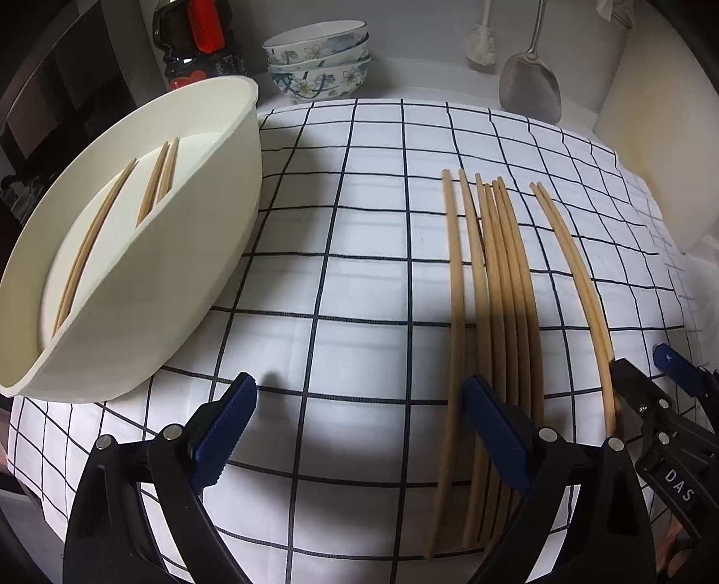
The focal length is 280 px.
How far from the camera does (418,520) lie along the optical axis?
91 mm

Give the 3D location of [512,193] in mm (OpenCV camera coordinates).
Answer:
(120, -84, 181)

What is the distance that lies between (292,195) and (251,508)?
0.630ft

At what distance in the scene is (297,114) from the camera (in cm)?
23.2

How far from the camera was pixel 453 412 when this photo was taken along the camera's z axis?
113mm

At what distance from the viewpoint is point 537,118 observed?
0.752 ft

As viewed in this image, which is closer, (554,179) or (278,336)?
(278,336)

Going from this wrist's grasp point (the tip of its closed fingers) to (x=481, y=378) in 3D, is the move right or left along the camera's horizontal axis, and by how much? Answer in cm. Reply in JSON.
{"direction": "right", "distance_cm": 5.1}

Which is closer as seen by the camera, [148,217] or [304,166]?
[148,217]

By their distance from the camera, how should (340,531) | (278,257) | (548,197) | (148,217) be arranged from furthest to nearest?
1. (548,197)
2. (278,257)
3. (340,531)
4. (148,217)

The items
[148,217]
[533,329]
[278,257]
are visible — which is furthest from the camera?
[278,257]

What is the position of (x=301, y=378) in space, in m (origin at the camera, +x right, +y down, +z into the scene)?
(-0.027, 0.036, 0.124)

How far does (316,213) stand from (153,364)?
13.3 cm

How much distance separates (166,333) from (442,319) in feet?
0.440

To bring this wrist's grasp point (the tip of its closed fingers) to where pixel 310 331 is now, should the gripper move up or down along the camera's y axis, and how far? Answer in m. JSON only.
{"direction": "up", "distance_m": 0.019}

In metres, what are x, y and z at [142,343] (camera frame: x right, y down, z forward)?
(-0.093, 0.018, 0.090)

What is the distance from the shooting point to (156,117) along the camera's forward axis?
179 millimetres

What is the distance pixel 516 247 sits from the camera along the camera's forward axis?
155mm

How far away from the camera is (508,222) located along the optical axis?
6.42 inches

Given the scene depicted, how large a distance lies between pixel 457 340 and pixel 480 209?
3.94 inches

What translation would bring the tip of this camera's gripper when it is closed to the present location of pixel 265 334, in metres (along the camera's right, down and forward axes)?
(-0.048, -0.018, 0.004)

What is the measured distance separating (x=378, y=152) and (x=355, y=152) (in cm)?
1.9

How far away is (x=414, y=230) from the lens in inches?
6.43

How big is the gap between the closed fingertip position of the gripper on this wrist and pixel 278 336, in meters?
0.044

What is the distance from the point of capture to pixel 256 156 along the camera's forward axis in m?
0.131

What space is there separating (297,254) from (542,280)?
0.497 ft

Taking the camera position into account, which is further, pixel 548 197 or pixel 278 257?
pixel 548 197
